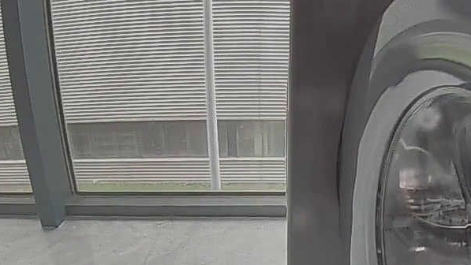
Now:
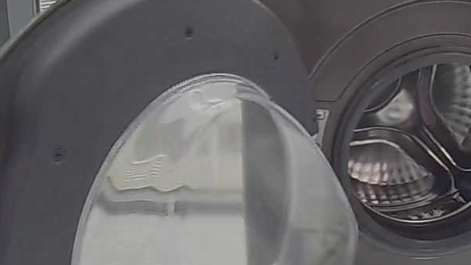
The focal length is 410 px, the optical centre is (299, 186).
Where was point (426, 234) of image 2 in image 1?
[470, 239]
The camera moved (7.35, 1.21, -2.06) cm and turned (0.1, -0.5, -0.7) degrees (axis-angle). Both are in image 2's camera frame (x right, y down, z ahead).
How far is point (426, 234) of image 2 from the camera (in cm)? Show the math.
Same point in image 1: (470, 239)
Lens distortion: too large to triangulate
Estimated depth: about 66.8 cm
